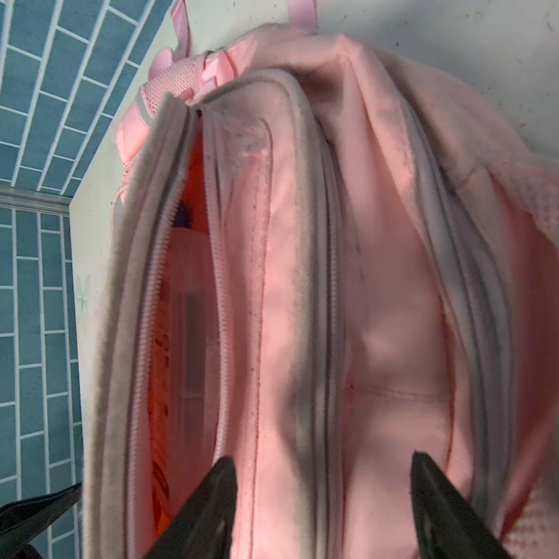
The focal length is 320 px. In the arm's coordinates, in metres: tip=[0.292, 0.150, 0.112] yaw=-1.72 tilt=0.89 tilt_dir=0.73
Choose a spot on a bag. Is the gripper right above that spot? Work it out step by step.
Bag: pixel (425, 296)
Spot straight below the gripper: (364, 444)
Offset right in the image ≈ 0.020 m
Offset up in the image ≈ 0.049 m
Image right, in the arm's axes = (cos(yaw), sin(yaw)) = (cos(-1.72), sin(-1.72)) = (-0.149, -0.989)
Image up, in the arm's axes = (-sin(yaw), cos(yaw)) = (0.989, -0.149)
Move = offset right · image right + offset up · image up = 0.020 · (-0.149, -0.989) + 0.049 · (0.989, -0.149) = (0.045, -0.027) m
Goal = tip + move = (0.292, 0.150) + (0.045, -0.027) = (0.337, 0.123) m
Length of the move = √(0.045² + (-0.027)²) = 0.052 m
Lined up (within 0.02 m)? 0.052 ≥ 0.02, so no
